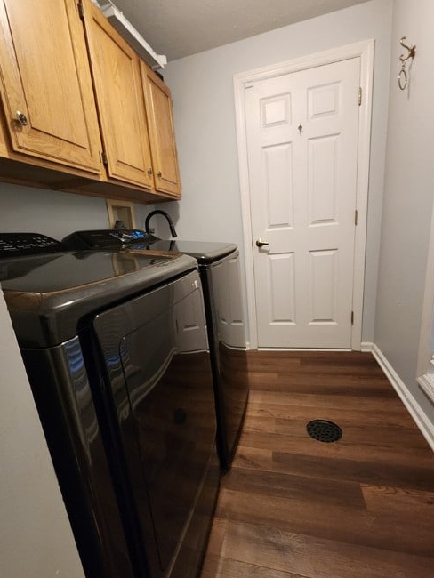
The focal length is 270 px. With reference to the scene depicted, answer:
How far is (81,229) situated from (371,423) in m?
2.06

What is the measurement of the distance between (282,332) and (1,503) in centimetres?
236

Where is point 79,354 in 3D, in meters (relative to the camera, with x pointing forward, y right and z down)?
(0.44, -0.23, 0.11)

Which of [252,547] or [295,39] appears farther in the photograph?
[295,39]

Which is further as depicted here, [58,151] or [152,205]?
[152,205]

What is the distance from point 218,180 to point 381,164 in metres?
1.22

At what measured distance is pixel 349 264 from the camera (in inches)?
88.4

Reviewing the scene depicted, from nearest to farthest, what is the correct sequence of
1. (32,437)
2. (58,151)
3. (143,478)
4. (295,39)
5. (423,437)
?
1. (32,437)
2. (143,478)
3. (58,151)
4. (423,437)
5. (295,39)

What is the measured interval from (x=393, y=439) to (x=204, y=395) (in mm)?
1105

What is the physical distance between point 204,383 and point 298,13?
246 centimetres

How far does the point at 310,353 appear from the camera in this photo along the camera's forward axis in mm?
2401

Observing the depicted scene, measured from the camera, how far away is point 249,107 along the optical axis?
2234 mm

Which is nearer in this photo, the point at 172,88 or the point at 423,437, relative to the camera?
the point at 423,437

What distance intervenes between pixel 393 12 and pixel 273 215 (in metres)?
1.40

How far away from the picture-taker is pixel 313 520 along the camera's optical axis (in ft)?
3.34

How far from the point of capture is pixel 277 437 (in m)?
1.46

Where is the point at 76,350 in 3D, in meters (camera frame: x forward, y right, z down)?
(0.44, -0.23, 0.10)

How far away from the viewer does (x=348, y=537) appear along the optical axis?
0.95 metres

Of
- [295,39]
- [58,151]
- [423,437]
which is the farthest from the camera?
[295,39]

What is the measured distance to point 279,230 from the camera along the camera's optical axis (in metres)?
2.33

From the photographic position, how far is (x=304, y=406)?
1695mm

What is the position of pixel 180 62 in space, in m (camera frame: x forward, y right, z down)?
(2.31, -0.30, -1.80)

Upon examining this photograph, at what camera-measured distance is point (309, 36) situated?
2.05 metres
